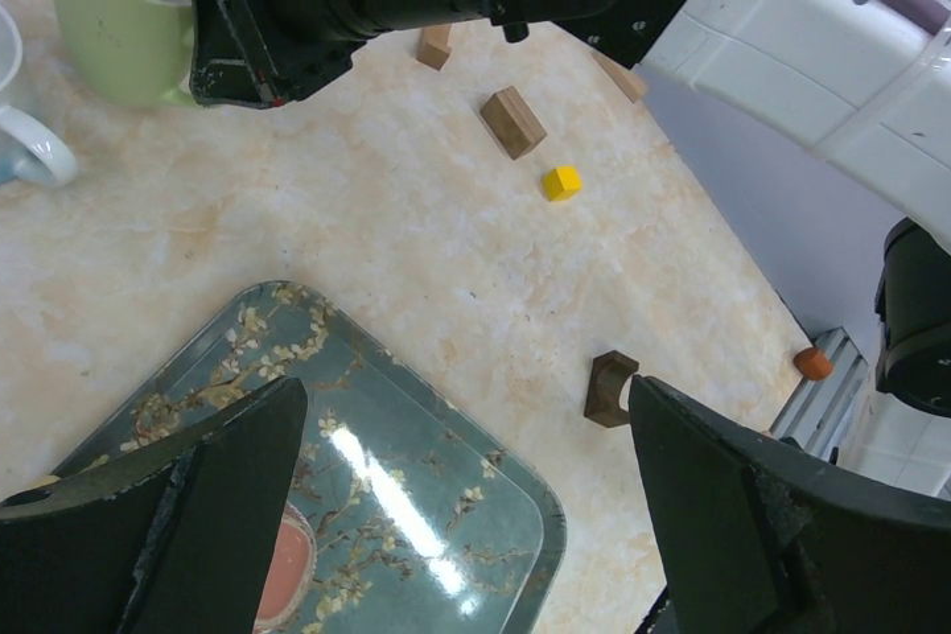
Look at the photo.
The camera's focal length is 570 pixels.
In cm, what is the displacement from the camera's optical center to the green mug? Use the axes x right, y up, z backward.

(-19.2, 15.5, -32.2)

